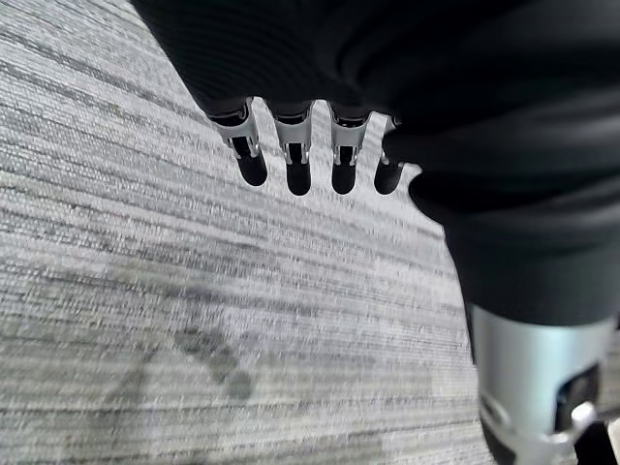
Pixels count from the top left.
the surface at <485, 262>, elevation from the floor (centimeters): 26
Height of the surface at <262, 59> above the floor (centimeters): 24
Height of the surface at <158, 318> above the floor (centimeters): 0
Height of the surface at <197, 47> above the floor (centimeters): 23
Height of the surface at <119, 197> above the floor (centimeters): 0
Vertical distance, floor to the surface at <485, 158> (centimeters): 27
